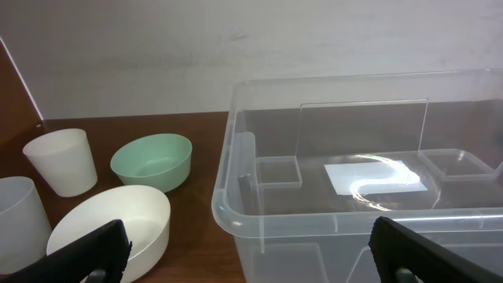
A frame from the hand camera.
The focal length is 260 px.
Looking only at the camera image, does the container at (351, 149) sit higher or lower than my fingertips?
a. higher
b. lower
a

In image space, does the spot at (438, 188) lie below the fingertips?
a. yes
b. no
b

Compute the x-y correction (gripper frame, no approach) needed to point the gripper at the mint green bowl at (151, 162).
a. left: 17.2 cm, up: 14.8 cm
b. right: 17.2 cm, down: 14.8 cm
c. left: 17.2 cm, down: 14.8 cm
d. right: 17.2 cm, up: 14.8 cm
c

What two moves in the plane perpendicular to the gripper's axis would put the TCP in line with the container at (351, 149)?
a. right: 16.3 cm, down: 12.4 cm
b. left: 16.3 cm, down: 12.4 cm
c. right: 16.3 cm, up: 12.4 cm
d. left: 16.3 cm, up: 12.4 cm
a

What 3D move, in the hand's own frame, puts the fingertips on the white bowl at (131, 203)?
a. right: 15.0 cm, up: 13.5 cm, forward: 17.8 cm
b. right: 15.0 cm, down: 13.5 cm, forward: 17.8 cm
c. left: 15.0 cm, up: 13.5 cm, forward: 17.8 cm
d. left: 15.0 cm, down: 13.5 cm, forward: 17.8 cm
d

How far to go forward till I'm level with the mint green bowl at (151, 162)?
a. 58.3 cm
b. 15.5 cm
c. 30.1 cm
c

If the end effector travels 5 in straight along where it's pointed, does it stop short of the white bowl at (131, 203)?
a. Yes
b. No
a

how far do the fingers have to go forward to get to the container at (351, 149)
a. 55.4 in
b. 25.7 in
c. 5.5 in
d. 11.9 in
d

